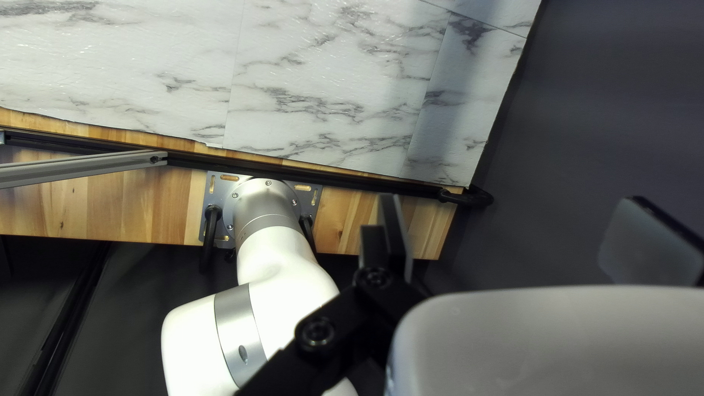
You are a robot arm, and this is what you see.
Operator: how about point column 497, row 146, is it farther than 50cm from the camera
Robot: yes
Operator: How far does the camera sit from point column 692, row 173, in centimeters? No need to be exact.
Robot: around 45cm
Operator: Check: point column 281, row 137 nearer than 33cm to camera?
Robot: no
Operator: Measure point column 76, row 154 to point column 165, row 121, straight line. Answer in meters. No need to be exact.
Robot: around 0.12m
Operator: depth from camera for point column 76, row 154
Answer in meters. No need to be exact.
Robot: around 0.53m
